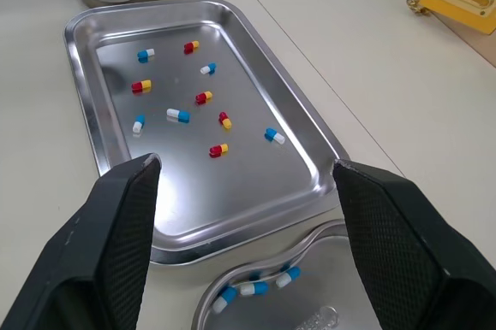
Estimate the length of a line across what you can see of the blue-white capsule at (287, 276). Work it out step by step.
Actual size ≈ 2.1 cm
Opposite edges: (277, 284), (299, 268)
Size in the image = √((299 - 277)² + (284 - 268)²) = 27 px
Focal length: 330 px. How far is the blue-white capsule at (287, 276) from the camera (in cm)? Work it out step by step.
Depth = focal length × actual size / size in the image = 330 × 2.1 / 27 = 25.7 cm
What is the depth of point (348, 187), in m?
0.09
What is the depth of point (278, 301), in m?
0.24
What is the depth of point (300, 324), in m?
0.23
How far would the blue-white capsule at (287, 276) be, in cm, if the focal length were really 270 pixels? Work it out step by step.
Depth = focal length × actual size / size in the image = 270 × 2.1 / 27 = 21.0 cm
